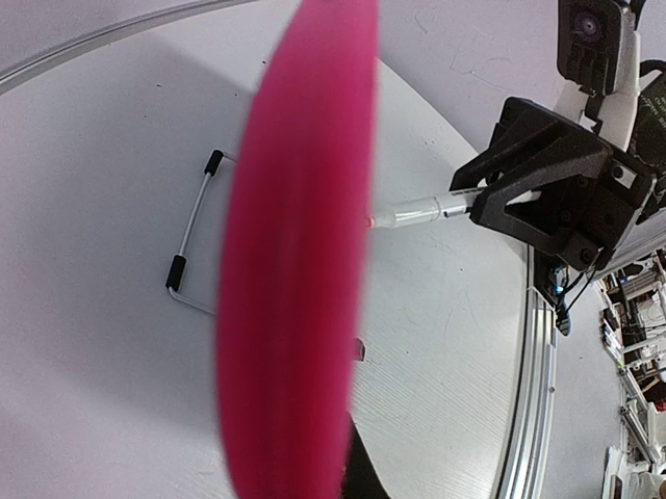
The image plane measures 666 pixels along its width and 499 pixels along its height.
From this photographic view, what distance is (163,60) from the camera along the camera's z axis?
36.6cm

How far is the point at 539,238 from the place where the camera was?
16.0cm

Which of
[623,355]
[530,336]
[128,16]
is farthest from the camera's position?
[623,355]

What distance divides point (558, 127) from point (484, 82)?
1.980ft

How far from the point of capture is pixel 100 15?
33.6 cm

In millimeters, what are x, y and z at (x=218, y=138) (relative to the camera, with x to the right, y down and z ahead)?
(-113, -111, 354)

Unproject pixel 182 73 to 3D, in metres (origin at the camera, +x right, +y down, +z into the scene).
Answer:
(-0.171, -0.205, 0.372)

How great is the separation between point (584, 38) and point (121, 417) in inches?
13.93

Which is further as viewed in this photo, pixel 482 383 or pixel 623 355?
pixel 623 355

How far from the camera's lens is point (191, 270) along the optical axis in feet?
0.907

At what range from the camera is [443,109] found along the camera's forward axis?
72.2cm

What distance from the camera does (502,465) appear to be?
347 millimetres

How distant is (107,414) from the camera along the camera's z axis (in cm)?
19.3

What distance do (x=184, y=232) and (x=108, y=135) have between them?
12.8 centimetres

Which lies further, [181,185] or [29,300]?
[181,185]

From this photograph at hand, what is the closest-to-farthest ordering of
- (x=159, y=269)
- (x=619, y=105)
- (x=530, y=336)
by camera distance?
(x=619, y=105)
(x=159, y=269)
(x=530, y=336)

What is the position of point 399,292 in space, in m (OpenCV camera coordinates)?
(0.084, 0.055, 0.388)

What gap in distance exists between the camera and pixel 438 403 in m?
0.343

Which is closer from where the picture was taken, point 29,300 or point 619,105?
point 619,105

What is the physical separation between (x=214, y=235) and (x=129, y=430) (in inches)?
7.01

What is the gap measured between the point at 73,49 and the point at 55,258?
273 millimetres

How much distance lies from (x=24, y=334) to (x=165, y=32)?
411 mm

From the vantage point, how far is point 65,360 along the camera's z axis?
192 millimetres
